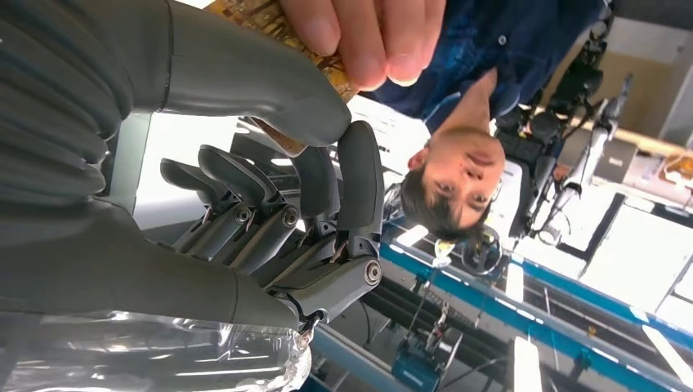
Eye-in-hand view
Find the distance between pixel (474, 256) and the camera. Looks like 1.61 m.
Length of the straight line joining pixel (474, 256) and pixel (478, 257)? Roughly 0.02 m.
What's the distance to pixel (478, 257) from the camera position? 1.61 m, roughly.
